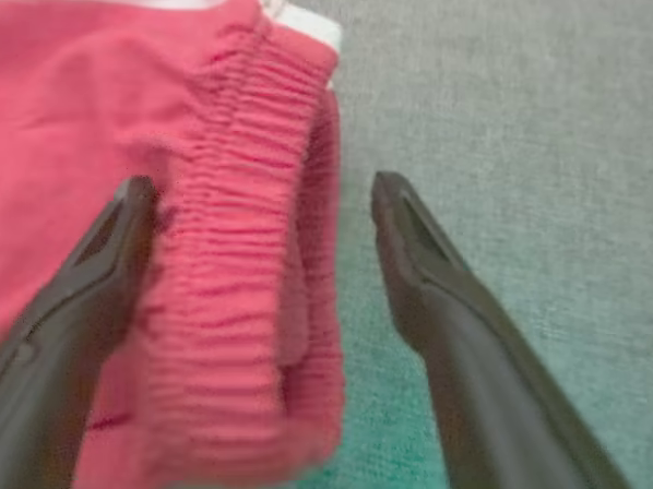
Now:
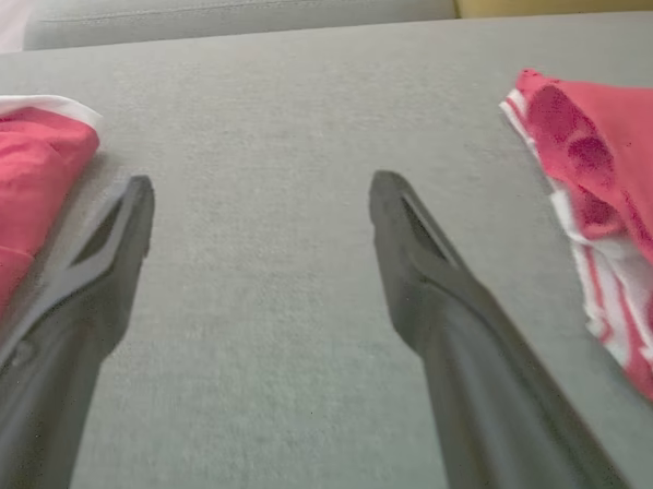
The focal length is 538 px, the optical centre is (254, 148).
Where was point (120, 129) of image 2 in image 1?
out of view
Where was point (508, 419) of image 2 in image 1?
on the gripper
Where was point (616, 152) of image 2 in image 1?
out of view
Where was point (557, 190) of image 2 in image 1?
out of view
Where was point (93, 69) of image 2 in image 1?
out of view
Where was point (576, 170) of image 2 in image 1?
out of view
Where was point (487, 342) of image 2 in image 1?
on the gripper
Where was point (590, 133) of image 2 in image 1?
out of view
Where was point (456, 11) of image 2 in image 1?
out of view
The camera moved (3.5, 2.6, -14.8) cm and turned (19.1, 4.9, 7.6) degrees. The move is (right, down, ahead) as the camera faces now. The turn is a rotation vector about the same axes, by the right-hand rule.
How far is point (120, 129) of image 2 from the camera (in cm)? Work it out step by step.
Same point in image 1: out of view, so can't triangulate
Depth by eye ≈ 36.1 cm
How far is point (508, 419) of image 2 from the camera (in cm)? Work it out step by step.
Same point in image 1: it moves with the camera, so can't triangulate
Depth by eye ≈ 6.2 cm
